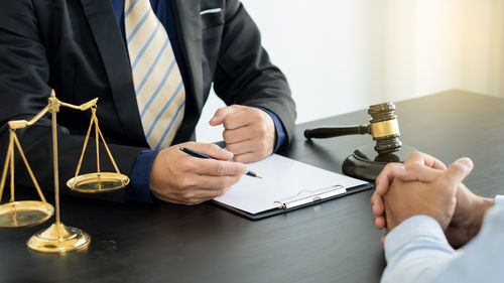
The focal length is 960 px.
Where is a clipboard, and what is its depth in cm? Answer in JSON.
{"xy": [285, 188], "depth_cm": 134.3}
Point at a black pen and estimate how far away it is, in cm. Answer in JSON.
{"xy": [209, 157], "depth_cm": 133.8}
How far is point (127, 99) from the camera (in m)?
1.606
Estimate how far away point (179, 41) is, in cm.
168.8
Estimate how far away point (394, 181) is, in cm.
119.2
